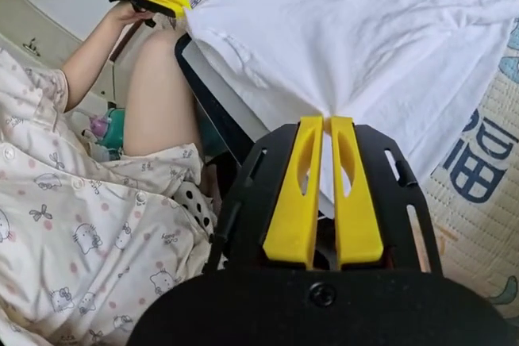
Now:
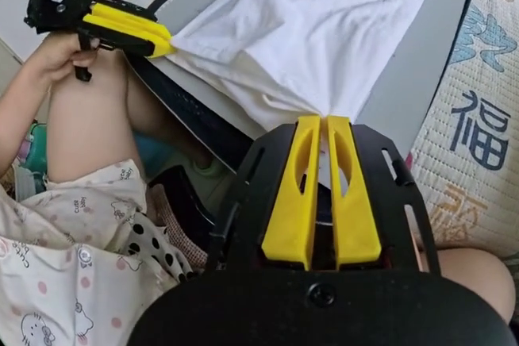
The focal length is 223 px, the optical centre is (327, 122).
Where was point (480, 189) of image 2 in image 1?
[452, 219]
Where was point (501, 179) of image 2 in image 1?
[482, 214]
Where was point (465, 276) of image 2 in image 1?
hidden
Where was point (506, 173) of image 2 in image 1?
[492, 208]
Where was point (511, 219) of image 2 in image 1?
[486, 259]
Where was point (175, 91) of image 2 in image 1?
[210, 99]
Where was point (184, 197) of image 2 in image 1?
[228, 176]
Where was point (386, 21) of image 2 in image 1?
[383, 31]
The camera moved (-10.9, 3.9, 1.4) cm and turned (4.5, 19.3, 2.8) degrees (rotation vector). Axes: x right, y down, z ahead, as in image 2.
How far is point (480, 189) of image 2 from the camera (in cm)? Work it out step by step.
Same point in image 1: (452, 219)
Lens distortion: too large to triangulate
Estimated depth ≈ 21.3 cm
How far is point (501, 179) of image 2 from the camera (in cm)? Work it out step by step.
Same point in image 1: (482, 214)
Lens distortion: too large to triangulate
Estimated depth ≈ 21.3 cm
